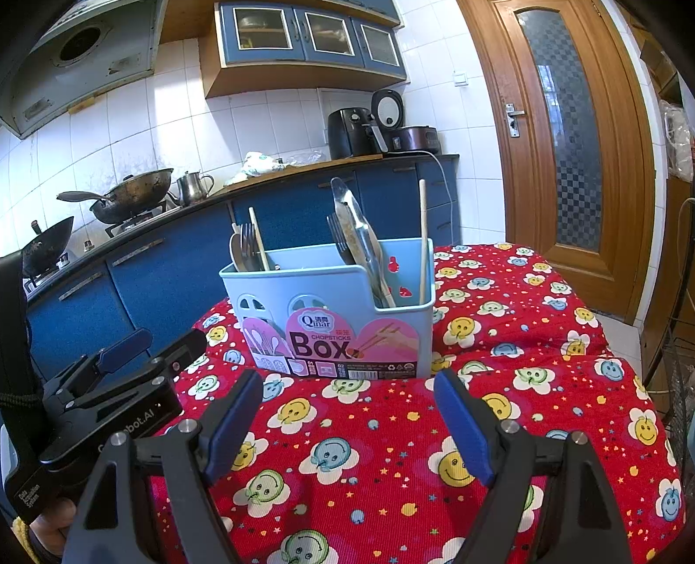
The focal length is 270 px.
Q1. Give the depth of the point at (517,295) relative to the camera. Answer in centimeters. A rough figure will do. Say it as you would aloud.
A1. Twenty-nine centimetres.

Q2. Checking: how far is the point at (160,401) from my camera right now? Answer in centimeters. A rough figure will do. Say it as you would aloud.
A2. Nine centimetres.

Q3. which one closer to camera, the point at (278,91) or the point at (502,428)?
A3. The point at (502,428).

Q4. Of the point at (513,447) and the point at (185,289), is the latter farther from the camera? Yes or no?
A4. Yes.

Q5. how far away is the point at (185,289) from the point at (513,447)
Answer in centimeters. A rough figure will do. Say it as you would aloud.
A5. Seventy-five centimetres.

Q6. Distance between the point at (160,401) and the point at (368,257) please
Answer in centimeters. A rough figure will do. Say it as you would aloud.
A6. Nineteen centimetres.

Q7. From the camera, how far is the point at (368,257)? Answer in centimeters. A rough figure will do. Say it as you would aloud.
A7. Twenty-three centimetres.

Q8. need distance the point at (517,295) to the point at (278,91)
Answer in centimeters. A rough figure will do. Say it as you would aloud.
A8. One hundred forty-four centimetres.

